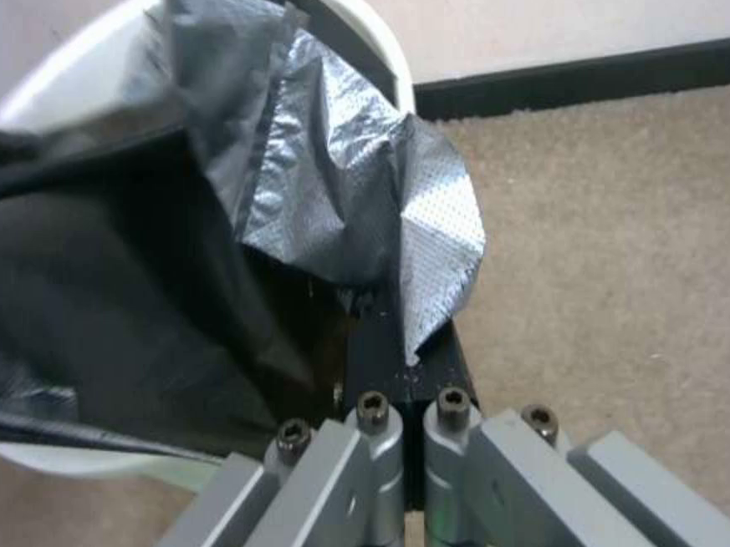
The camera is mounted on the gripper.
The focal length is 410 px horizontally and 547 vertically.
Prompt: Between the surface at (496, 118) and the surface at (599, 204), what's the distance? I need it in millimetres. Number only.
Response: 156

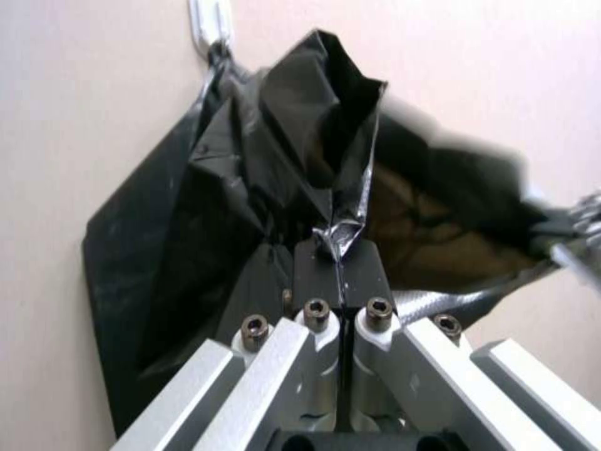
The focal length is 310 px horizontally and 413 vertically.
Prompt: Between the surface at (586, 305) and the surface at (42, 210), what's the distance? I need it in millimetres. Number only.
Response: 915

